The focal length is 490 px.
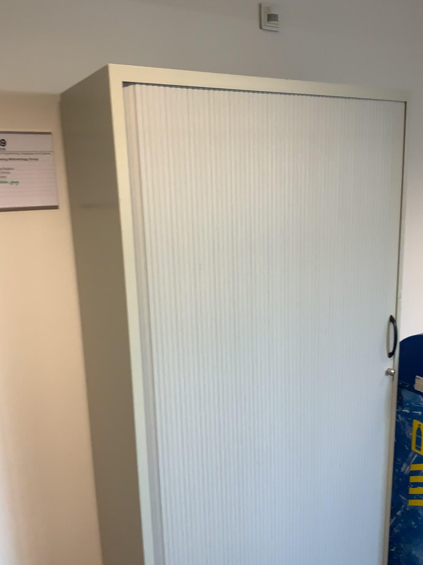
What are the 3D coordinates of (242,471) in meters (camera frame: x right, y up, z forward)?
(0.09, -0.57, 1.47)

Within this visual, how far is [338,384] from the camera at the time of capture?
5.33 ft

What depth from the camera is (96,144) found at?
121cm

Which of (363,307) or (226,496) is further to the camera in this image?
(363,307)

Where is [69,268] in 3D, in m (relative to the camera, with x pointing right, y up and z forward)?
(-0.44, 0.04, 1.52)

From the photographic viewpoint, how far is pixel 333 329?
157 centimetres

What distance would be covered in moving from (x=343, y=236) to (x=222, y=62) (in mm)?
735

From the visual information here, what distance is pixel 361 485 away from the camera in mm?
1774

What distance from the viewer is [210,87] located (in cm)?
120

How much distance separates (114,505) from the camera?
1.46 metres

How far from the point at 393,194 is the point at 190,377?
0.92 metres

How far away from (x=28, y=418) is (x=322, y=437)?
3.11 ft

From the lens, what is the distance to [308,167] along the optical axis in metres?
1.40

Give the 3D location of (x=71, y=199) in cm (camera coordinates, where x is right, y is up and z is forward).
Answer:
(-42, 25, 147)

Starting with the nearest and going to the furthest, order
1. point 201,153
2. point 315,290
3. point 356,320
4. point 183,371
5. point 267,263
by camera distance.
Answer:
point 201,153
point 183,371
point 267,263
point 315,290
point 356,320

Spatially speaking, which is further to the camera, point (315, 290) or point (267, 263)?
point (315, 290)

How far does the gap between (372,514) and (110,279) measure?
1370 millimetres

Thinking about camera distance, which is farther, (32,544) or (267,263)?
(32,544)

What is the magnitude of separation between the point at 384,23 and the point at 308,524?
1988 millimetres

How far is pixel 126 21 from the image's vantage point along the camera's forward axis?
1478 mm

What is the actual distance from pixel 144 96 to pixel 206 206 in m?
0.30

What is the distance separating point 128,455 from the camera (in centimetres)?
129

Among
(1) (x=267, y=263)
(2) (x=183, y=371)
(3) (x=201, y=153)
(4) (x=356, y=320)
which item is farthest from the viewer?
(4) (x=356, y=320)
